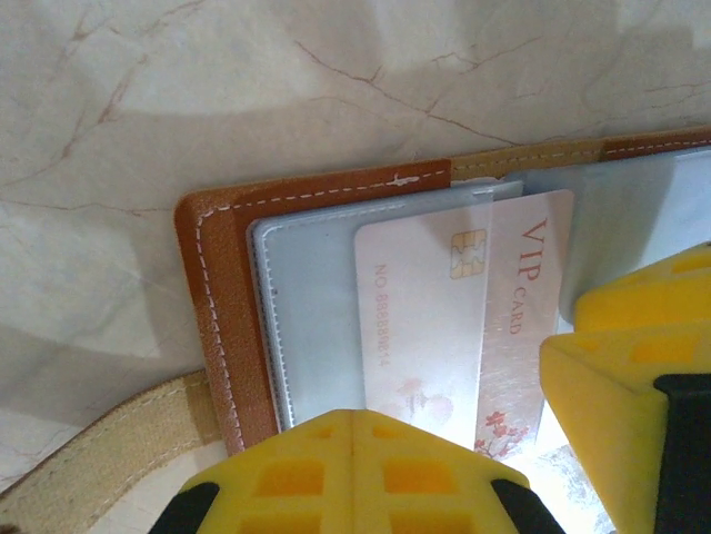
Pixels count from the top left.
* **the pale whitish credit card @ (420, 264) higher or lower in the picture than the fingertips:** Higher.
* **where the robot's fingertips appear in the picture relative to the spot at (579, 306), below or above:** Below.
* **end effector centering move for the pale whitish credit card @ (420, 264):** Right 1.5 centimeters, then up 3.1 centimeters.
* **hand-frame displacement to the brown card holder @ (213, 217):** Left 2.6 centimeters, then up 4.5 centimeters, then forward 0.9 centimeters.
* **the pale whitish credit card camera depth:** 9.5 centimeters.
